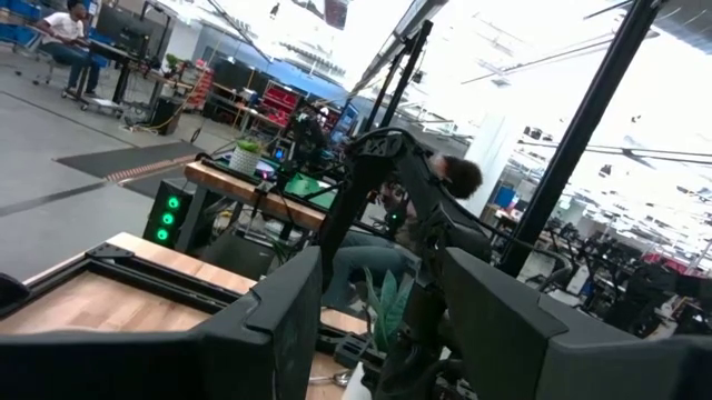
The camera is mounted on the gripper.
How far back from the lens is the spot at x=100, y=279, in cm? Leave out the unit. 64
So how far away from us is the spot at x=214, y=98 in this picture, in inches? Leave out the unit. 208
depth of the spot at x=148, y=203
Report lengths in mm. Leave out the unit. 3175
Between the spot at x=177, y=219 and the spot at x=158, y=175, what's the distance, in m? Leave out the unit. 1.93
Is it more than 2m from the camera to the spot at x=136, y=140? yep
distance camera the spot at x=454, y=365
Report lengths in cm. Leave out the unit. 41
